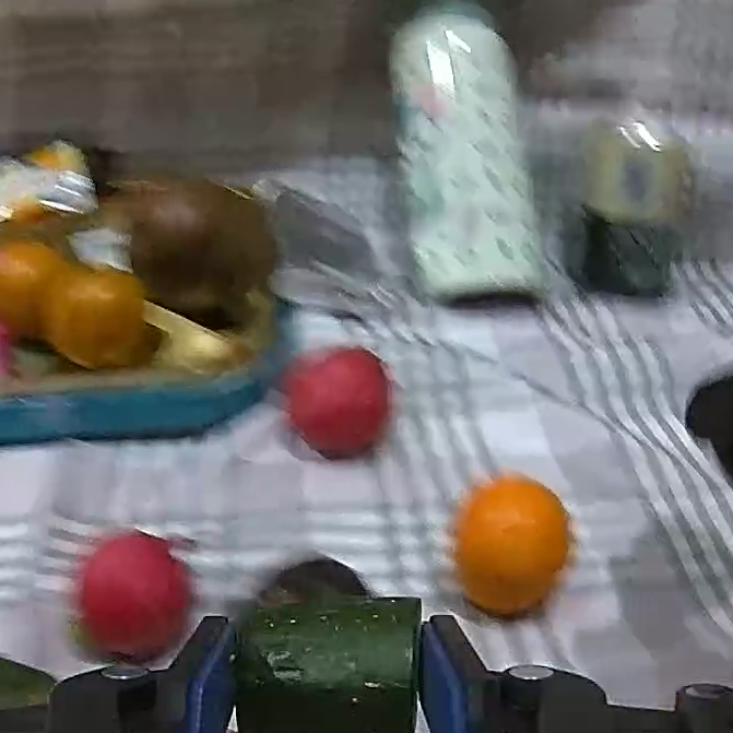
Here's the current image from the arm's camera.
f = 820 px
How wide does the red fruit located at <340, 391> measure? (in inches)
1.5
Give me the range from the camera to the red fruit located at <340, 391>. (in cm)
29.0
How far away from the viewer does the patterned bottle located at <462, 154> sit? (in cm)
37.7
